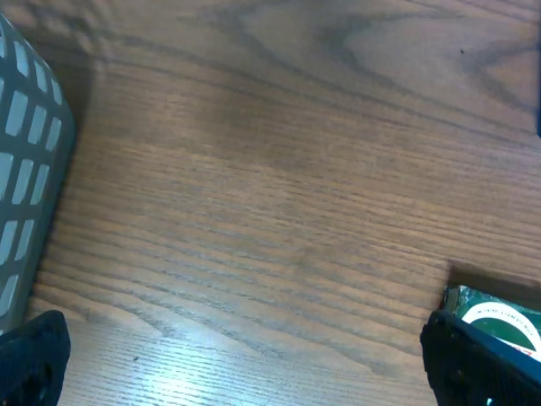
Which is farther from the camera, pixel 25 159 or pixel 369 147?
pixel 369 147

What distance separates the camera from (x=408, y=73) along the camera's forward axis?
0.971 feet

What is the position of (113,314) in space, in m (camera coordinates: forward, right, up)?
(0.268, -0.120, -0.084)

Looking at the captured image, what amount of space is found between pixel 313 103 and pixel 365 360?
0.654 ft

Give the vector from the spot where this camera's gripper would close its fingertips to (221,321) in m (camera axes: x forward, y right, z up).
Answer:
(0.179, -0.029, -0.056)

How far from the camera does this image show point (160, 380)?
268 mm

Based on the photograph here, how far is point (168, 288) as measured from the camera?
27.2cm

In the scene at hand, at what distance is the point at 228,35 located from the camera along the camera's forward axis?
0.288m

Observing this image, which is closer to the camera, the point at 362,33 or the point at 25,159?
the point at 25,159

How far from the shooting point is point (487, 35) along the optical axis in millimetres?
303

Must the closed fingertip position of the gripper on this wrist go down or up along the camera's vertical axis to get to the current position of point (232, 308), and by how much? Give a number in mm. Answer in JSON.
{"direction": "down", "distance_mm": 46}

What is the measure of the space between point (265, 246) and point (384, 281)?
0.309 feet

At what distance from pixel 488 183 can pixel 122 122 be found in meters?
0.288

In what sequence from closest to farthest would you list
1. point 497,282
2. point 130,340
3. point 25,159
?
point 25,159, point 130,340, point 497,282

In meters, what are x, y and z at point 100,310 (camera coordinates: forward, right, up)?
(0.268, -0.129, -0.082)

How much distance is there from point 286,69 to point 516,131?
0.609 feet

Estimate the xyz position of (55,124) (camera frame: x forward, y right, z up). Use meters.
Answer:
(0.224, -0.138, 0.050)

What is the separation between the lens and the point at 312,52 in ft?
0.958

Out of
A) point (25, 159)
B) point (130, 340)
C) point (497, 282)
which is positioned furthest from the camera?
point (497, 282)

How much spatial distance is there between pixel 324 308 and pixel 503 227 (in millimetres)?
151

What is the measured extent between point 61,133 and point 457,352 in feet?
0.834

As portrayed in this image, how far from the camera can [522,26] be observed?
0.305 meters

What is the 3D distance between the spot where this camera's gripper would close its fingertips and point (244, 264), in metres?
0.183

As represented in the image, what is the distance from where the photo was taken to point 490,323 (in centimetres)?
25.8

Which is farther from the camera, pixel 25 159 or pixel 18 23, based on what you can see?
pixel 18 23

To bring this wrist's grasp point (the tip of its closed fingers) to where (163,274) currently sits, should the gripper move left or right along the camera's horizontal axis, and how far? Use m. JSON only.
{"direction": "left", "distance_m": 0.073}

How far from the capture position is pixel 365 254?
0.284 m
